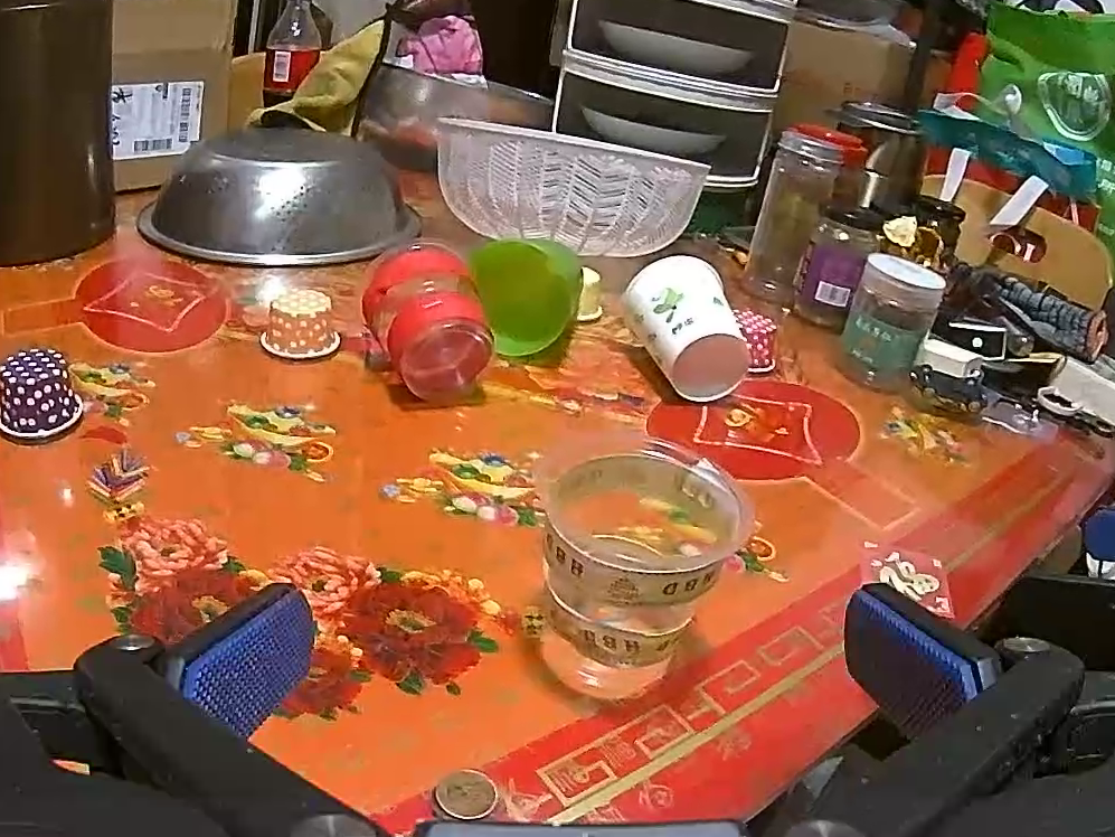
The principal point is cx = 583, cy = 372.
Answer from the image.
Compute the position of the brown jug relative to the camera in m. Axis convention: x right, y down, z forward.
(-0.415, -0.222, 0.491)
Estimate where the coin is relative to the camera in 3D, returning x, y, z in m with axes x right, y down, z forward.
(-0.034, 0.124, 0.240)
Can you work out the 3D position of the upturned steel colander relative to the camera? Please use x right, y down, z forward and give the numbers in m.
(-0.230, -0.155, 0.614)
